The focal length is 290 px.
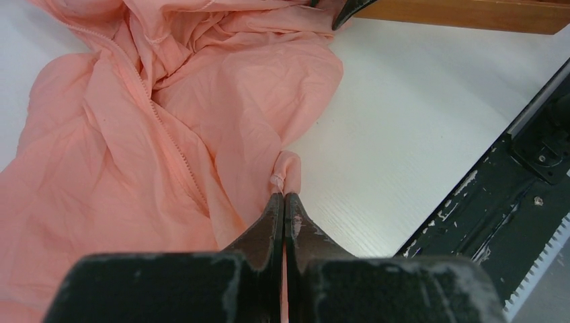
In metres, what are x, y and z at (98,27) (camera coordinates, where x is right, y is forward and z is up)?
(-0.220, 0.331, 0.155)

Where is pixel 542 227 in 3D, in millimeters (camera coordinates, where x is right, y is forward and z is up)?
(300, 342, -77)

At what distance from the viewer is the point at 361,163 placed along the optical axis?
35.3cm

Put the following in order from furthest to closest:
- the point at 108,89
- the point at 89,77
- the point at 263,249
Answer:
the point at 89,77, the point at 108,89, the point at 263,249

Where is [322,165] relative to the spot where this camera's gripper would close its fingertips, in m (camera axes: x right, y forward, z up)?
(0.042, 0.199, 0.015)

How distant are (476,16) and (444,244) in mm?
325

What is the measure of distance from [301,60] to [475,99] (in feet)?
0.872

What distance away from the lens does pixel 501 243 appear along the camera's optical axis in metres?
0.333

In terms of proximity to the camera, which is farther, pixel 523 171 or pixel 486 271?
pixel 523 171

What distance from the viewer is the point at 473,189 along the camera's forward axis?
35.4cm

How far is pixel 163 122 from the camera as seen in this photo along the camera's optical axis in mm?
304

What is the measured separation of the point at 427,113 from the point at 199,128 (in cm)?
28.8

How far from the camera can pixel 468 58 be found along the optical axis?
416mm

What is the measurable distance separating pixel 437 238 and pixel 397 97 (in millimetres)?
184

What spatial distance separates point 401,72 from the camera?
1.308 feet

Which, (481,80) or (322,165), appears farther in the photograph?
(481,80)

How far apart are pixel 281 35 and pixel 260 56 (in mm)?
75

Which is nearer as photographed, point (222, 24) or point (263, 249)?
point (263, 249)

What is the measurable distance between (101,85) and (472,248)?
44.1 cm

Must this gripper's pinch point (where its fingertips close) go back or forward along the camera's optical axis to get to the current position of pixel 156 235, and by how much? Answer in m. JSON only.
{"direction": "forward", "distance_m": 0.117}

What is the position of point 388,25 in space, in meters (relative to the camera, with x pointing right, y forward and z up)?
(0.145, 0.422, 0.199)

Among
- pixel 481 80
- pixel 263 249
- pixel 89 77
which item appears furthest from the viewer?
pixel 481 80

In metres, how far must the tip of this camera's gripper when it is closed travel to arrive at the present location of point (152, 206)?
0.177

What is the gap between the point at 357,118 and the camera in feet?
1.218

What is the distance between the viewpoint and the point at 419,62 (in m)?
0.407

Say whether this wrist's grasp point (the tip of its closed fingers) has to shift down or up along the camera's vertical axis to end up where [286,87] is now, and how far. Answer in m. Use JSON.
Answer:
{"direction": "up", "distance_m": 0.091}

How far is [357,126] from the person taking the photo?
0.368 metres
